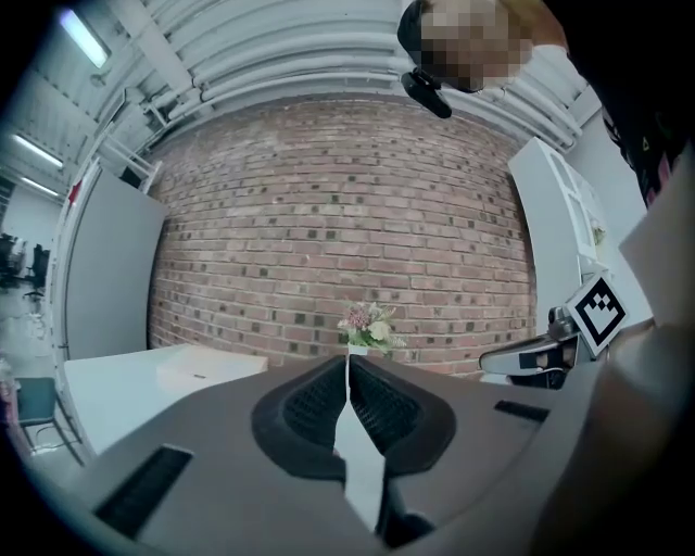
Question: Compare the depth of point column 419, row 139 and point column 328, row 289. Which is farther?
Answer: Point column 419, row 139 sits farther back.

Question: What's the range from the camera to point column 278, row 140?
Answer: Close to 31.1 inches.

Question: Which is the more distant of point column 359, row 262 and point column 413, row 133?
Answer: Point column 413, row 133 is further away.

